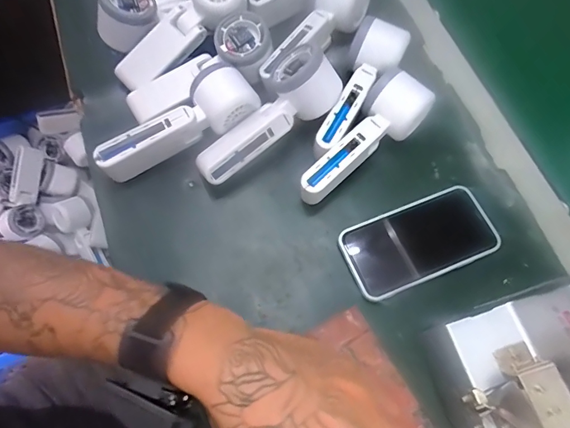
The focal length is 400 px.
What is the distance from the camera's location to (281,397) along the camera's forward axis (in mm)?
235

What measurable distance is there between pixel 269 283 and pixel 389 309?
11.4 cm

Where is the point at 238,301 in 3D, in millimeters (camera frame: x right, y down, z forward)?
(-42, 80, 371)

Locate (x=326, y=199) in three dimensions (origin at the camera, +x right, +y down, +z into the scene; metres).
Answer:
(0.042, -0.015, 0.414)

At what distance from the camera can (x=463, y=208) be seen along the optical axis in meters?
0.40

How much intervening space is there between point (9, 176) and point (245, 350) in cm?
63.3

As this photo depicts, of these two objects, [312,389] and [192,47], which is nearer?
[312,389]

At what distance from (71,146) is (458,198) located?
0.63 metres

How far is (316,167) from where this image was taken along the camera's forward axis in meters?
0.38

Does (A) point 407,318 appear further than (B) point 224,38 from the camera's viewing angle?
No

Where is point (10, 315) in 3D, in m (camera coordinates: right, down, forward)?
(-0.186, 0.069, 0.274)

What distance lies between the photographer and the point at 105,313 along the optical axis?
264 mm

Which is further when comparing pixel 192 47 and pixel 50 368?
pixel 50 368

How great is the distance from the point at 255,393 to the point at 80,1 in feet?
1.86

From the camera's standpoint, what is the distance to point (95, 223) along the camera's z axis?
0.71 m

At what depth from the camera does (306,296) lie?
1.246ft

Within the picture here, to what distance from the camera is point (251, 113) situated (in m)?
0.41

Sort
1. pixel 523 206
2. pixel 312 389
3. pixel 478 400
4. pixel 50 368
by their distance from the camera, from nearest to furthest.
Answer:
pixel 312 389 < pixel 478 400 < pixel 523 206 < pixel 50 368

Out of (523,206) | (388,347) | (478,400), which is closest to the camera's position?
(478,400)

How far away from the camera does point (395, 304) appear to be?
1.232 feet

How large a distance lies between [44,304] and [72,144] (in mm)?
515

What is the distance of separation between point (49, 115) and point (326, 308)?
643 mm

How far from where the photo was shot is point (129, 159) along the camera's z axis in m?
0.39
